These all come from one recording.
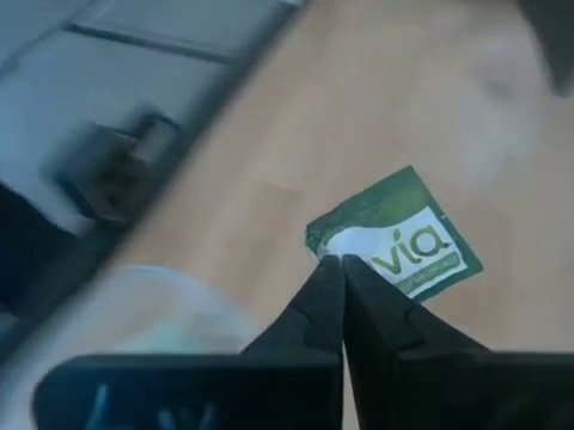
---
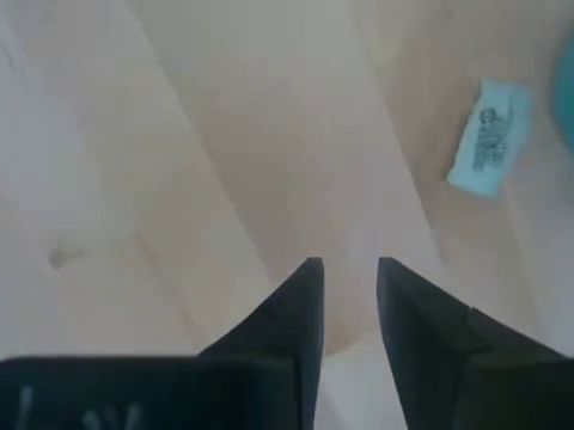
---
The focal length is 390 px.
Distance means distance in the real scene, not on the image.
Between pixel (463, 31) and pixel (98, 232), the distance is 0.207 metres.
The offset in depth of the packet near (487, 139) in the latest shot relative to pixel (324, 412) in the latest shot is -0.031 metres.
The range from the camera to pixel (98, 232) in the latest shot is 0.195 metres.
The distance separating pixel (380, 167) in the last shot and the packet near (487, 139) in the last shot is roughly 0.059 metres.
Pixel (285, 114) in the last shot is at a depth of 0.191 metres.
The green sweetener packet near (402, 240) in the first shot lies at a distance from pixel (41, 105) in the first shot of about 1.834 metres.
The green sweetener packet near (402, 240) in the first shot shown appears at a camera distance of 0.118 metres.
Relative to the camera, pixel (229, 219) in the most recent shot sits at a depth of 0.200 metres.
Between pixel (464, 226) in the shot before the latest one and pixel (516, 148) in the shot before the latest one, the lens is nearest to pixel (464, 226) in the shot before the latest one.
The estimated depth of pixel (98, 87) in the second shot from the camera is 0.179 metres.
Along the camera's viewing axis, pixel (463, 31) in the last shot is 0.190 metres out.
